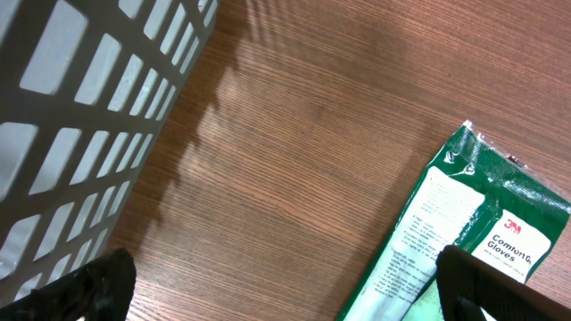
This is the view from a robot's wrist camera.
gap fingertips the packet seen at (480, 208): 0.223 m
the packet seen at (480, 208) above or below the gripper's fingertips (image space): above
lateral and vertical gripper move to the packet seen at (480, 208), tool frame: right by 0.165 m, down by 0.072 m
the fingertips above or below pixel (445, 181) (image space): below
